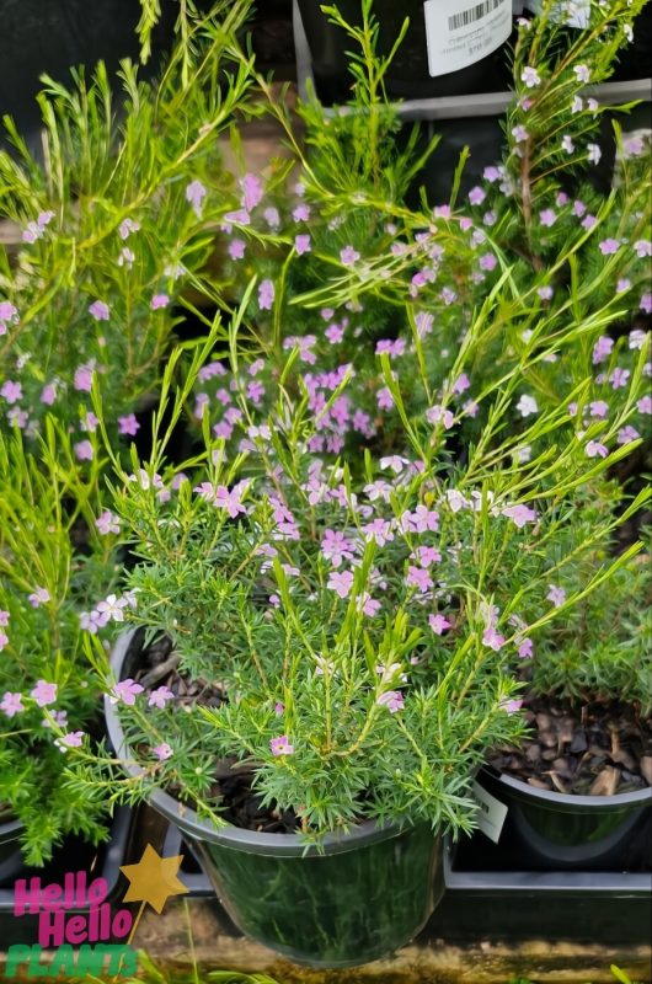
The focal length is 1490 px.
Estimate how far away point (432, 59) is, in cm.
75.6
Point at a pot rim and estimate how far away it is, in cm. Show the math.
Location: (230, 830)
Opposite edges: (107, 725), (343, 853)
Size in pixels = sqrt((343 - 107)**2 + (853 - 725)**2) = 268 px
Physical size ~ 11.2 cm
Depth = focal length * physical size / size in pixels = 1490 * 11.2 / 268 = 62.3 cm
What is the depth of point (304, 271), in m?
0.791
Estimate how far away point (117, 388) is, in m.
0.778
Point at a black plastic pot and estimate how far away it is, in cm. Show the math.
Location: (302, 876)
Opposite edges: (107, 728), (412, 935)
Size in pixels = sqrt((412 - 107)**2 + (935 - 728)**2) = 369 px
Physical size ~ 16.2 cm
Depth = focal length * physical size / size in pixels = 1490 * 16.2 / 369 = 65.4 cm
